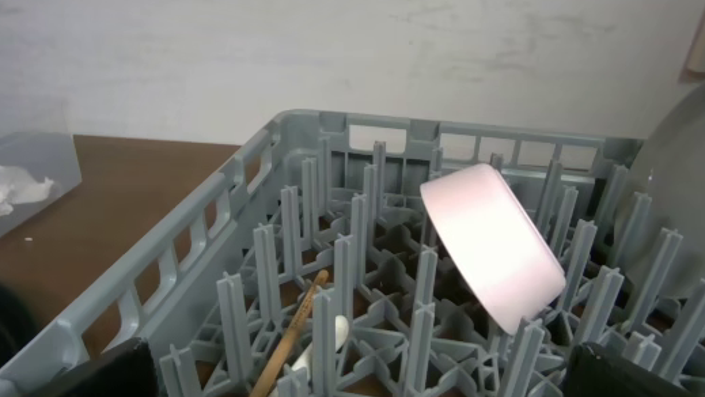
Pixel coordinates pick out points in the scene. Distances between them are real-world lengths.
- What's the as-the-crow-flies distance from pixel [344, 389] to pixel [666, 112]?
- 54.5 cm.
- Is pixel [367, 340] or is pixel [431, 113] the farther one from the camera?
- Pixel [431, 113].
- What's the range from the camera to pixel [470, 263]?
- 25.3 cm.
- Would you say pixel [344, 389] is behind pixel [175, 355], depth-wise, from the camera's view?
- Yes.
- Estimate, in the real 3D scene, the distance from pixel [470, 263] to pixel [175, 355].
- 16.0 cm.
